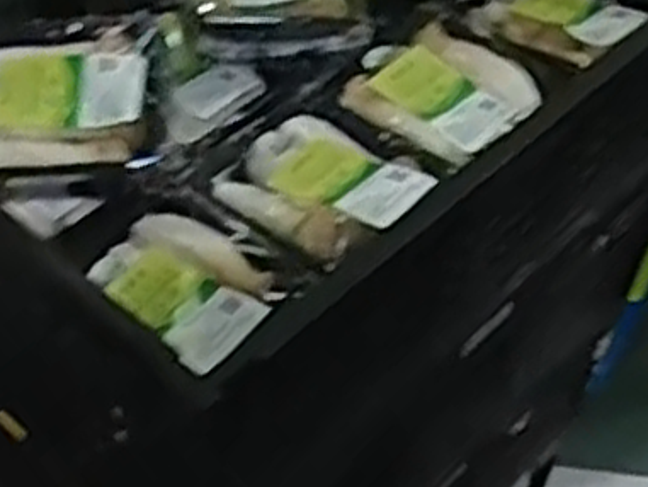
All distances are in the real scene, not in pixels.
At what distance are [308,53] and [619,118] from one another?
9.46 inches

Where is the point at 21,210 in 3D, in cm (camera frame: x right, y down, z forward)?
(-19.7, -2.2, 77.6)

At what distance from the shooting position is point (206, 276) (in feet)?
2.479

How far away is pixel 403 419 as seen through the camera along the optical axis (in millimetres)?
854

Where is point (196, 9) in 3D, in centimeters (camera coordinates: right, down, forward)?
(-8.8, -16.0, 83.1)

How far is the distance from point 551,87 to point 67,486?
1.495 ft

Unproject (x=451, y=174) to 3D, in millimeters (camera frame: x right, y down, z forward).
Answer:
(86, -46, 816)

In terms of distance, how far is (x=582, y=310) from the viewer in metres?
1.093

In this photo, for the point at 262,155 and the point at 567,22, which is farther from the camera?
the point at 567,22

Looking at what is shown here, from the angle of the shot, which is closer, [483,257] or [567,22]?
[483,257]

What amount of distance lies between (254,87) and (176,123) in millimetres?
70

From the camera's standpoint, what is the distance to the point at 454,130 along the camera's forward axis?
0.846 meters

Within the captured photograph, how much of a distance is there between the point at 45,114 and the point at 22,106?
0.017 meters

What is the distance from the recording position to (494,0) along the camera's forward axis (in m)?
0.963

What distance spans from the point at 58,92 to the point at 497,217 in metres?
0.319

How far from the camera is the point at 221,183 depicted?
831 millimetres

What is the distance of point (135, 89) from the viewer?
0.776 m

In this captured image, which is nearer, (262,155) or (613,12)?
(262,155)

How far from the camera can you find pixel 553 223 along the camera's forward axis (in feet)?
3.063

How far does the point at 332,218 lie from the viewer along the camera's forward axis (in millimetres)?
774

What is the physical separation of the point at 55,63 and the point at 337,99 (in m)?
0.211
